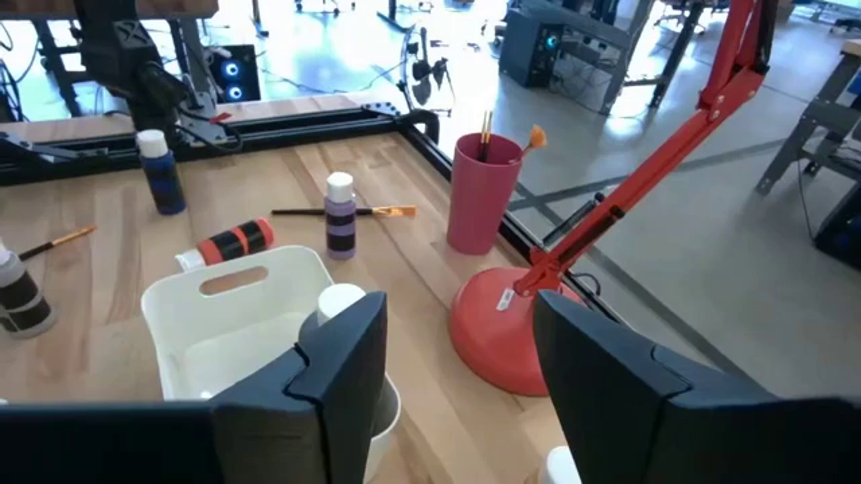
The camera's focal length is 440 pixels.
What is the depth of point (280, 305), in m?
0.418
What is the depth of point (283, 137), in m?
0.681
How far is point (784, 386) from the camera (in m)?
1.469
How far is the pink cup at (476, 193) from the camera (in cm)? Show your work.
True size ≈ 6.7 cm
Endpoints: (450, 191), (511, 197)
Size in pixels = √((511 − 450)² + (197 − 191)²) = 61 px
Distance from the camera = focal length × true size / size in pixels = 440 × 6.7 / 61 = 48.3 cm
